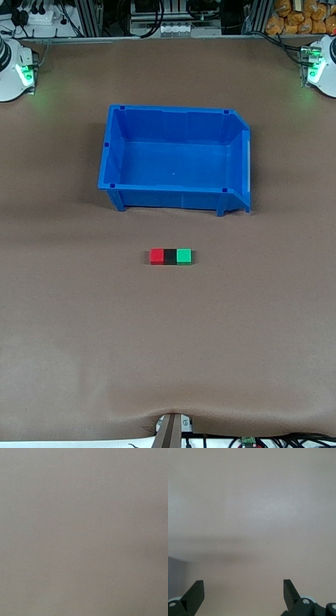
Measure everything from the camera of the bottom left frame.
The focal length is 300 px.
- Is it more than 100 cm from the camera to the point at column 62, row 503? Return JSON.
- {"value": false}
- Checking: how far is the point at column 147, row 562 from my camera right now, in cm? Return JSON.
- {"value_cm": 65.9}
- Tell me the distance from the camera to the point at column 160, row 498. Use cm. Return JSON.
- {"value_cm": 61.7}
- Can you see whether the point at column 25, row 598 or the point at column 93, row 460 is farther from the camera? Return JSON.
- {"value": "point at column 25, row 598"}
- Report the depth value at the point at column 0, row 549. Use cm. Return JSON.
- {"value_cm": 69.0}
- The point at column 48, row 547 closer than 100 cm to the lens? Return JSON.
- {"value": true}
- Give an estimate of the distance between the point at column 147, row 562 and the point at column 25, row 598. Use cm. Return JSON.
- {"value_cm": 29.4}
